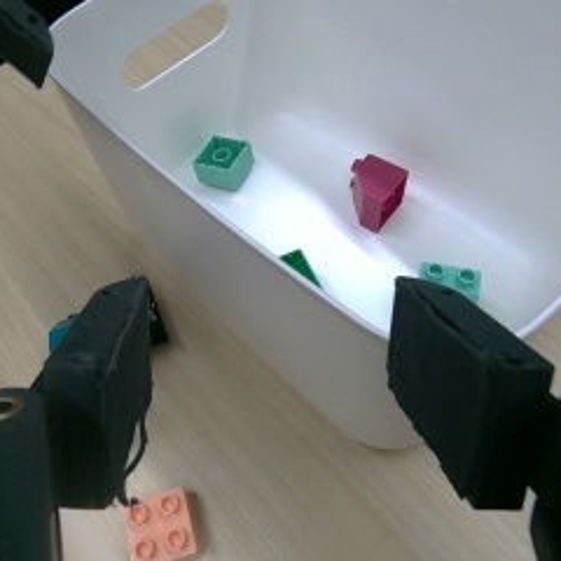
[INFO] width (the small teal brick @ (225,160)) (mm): 39
